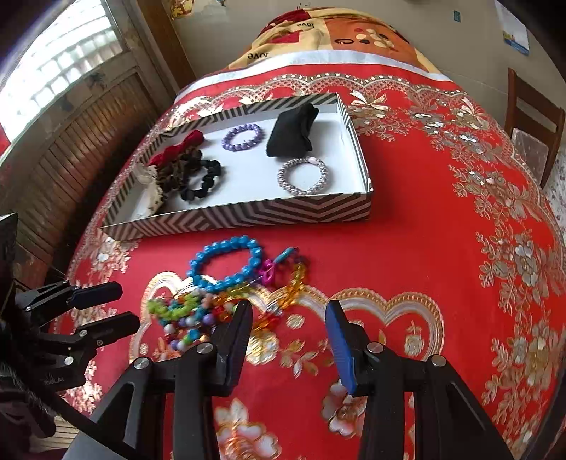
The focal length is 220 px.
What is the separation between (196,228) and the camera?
8.22 inches

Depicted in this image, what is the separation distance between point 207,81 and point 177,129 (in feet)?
0.697

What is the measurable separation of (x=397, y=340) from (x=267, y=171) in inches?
8.47

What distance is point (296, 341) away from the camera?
14.9 centimetres

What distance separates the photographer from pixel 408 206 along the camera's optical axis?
185 mm

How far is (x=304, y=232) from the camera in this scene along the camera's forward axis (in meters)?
0.193

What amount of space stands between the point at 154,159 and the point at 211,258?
0.233 metres

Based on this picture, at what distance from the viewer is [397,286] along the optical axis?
152mm

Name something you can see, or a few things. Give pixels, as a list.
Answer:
- window [60,71]

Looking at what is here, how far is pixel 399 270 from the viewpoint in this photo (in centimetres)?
15.8

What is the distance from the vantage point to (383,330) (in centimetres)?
14.0

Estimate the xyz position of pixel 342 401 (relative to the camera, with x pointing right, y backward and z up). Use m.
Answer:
(0.040, -0.121, -0.104)

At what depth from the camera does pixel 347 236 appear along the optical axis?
18.2 centimetres

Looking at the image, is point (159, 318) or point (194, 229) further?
point (194, 229)

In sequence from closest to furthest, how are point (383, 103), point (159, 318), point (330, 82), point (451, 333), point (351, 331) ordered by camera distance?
1. point (351, 331)
2. point (451, 333)
3. point (159, 318)
4. point (383, 103)
5. point (330, 82)

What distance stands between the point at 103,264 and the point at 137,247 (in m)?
0.080

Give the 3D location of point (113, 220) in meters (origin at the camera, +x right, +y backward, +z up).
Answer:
(-0.246, -0.240, 0.044)

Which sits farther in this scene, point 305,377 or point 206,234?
point 206,234
